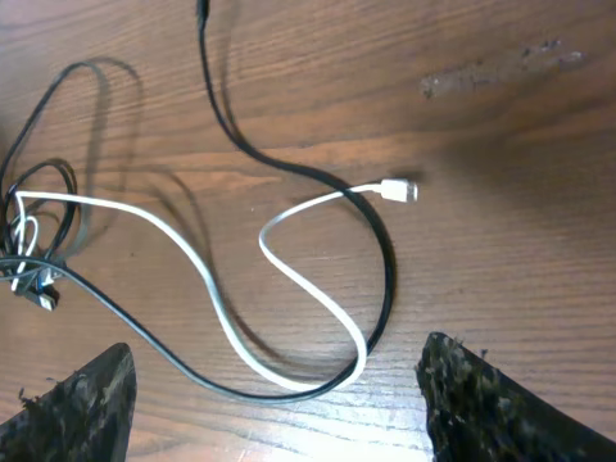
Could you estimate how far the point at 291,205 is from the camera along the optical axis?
0.928ft

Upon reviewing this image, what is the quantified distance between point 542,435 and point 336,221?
21.5cm

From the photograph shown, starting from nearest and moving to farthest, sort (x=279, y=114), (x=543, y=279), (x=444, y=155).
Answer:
(x=543, y=279), (x=444, y=155), (x=279, y=114)

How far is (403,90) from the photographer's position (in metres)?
0.268

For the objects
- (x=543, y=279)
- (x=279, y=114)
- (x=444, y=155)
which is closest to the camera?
(x=543, y=279)

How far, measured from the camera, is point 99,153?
0.349m

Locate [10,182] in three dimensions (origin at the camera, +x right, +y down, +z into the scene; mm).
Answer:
(-295, -48, 385)

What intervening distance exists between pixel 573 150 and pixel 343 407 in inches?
7.56

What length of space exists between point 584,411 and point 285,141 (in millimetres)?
226

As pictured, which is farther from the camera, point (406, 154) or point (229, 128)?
point (229, 128)

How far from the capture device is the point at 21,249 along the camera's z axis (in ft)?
1.194

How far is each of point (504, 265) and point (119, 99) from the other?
0.322m

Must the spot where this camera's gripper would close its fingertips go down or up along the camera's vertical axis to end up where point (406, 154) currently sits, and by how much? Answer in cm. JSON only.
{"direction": "up", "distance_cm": 8.1}

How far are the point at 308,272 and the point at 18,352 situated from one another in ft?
0.938

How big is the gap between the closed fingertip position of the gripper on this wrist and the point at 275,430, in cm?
19.6

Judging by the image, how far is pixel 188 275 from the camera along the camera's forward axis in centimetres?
30.3

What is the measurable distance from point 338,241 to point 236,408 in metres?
0.131

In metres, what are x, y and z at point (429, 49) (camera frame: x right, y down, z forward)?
(0.075, -0.113, 0.266)

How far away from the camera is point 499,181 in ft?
0.797

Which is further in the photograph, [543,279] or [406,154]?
[406,154]

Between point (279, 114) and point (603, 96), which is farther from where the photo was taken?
point (279, 114)

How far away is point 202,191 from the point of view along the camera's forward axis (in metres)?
0.308

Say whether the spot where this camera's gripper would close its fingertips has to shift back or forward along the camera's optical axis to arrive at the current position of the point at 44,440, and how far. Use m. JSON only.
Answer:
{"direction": "back", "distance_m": 0.040}

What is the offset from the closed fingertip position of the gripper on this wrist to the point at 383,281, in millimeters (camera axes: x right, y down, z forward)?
(54, -4, 162)

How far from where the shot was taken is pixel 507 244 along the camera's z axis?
0.238 m

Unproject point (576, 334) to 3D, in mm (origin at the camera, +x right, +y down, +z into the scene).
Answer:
(135, 52, 222)

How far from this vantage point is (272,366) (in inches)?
10.74
